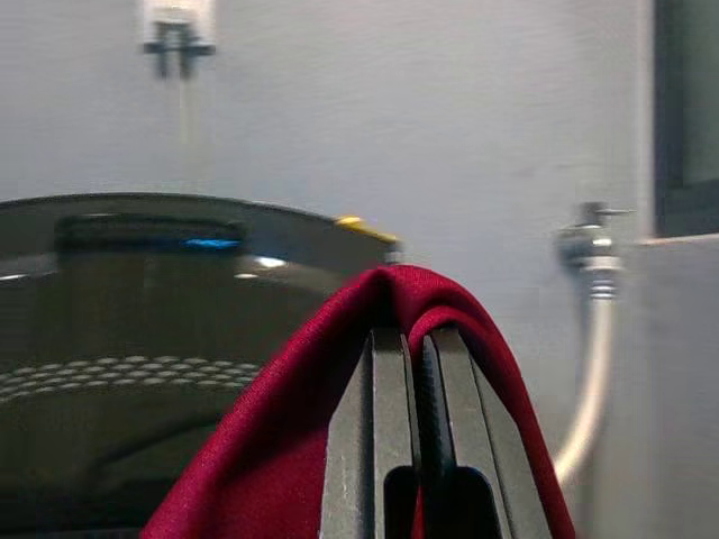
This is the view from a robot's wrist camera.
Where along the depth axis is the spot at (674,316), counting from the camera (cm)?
about 56 cm
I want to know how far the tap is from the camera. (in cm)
about 58 cm
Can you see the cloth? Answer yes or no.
yes
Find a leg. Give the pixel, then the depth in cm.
I can't find the leg in this picture.
